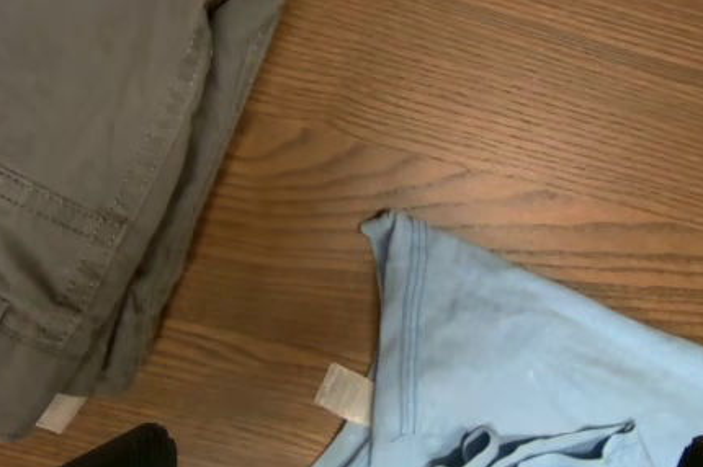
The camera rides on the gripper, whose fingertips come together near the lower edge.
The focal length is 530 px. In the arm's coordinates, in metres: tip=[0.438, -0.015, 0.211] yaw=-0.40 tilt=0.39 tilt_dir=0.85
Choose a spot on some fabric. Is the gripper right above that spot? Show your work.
Fabric: at (80, 71)
Going straight down, the gripper lands at: (381, 294)
Error right in the image ~ -0.117 m
Error up in the image ~ 0.098 m
Image right, in the arm's axes = (cos(yaw), sin(yaw)) = (cos(-0.40), sin(-0.40)) = (0.921, -0.389)
Image up, in the arm's axes = (-sin(yaw), cos(yaw)) = (0.389, 0.921)
Move = error right * image right + error up * image up = -0.117 * (0.921, -0.389) + 0.098 * (0.389, 0.921) = (-0.070, 0.136) m
Goal = tip + move = (0.438, -0.015) + (-0.070, 0.136) = (0.368, 0.121) m
Distance to move = sqrt((-0.070)**2 + 0.136**2) = 0.153 m
Lined up (within 0.02 m)? 0.153 >= 0.02, so no
